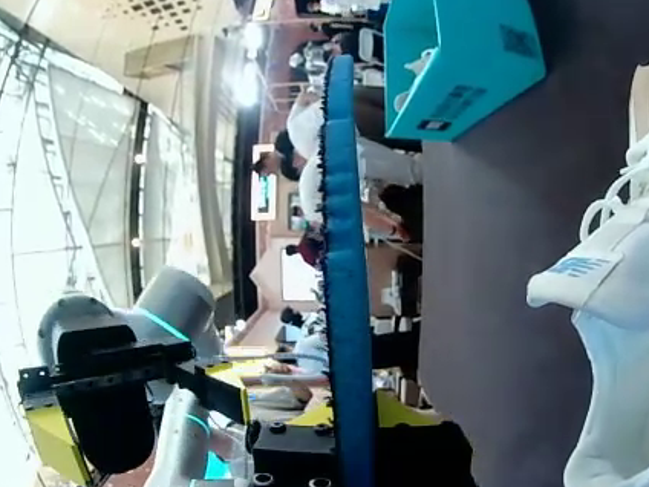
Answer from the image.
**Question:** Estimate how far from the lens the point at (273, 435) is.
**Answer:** About 2.7 inches from the camera.

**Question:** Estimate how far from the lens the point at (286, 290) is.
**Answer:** About 267.5 inches from the camera.

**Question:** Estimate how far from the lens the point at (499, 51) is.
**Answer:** About 10.9 inches from the camera.

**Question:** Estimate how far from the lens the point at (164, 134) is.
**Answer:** About 217.5 inches from the camera.

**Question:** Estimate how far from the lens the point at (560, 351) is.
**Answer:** About 10.6 inches from the camera.

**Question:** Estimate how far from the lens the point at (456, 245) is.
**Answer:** About 24.2 inches from the camera.

